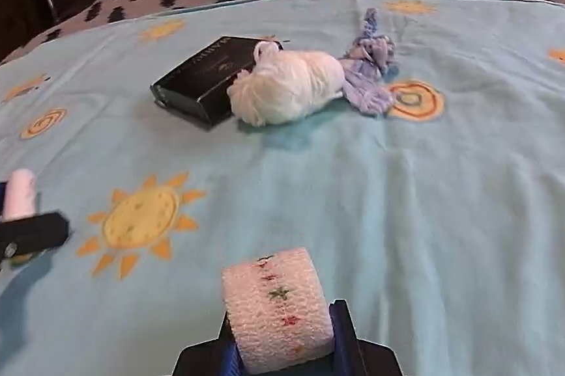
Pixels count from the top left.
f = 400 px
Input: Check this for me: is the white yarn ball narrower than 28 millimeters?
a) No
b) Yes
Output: a)
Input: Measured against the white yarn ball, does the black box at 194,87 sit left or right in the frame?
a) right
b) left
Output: b)
